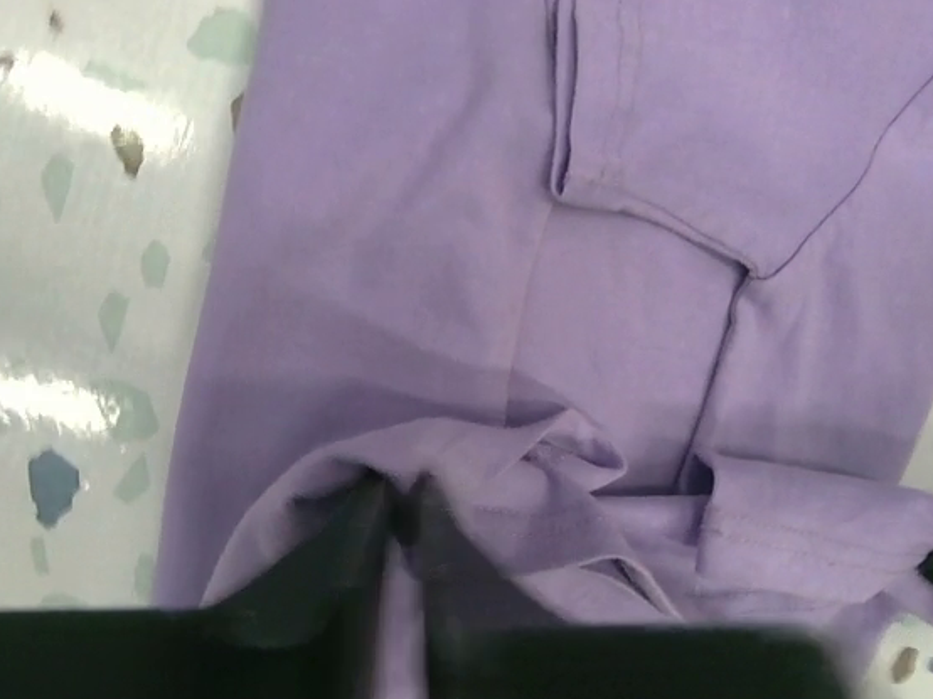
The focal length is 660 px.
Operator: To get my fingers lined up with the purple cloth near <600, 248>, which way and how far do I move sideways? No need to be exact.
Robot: Right: 6 centimetres
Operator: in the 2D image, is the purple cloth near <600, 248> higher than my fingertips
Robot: Yes
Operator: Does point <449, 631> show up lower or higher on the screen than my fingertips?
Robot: Lower
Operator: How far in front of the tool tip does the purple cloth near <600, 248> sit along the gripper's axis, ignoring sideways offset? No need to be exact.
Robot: 9 centimetres
